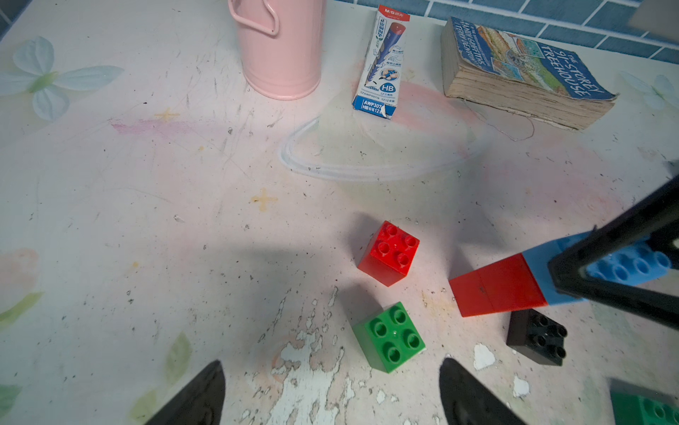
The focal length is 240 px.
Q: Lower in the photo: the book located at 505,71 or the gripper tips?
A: The gripper tips are lower in the photo.
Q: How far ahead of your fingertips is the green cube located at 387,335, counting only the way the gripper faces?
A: 1.9 inches forward.
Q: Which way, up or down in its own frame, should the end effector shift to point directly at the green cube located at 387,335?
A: The gripper should go down.
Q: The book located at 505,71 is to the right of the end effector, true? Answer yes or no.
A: yes
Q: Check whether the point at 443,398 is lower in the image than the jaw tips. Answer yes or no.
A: Yes.
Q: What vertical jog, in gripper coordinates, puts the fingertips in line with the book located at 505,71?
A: Go 4.5 inches up.
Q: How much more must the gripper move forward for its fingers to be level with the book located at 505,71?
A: I'd say 11.1 inches.
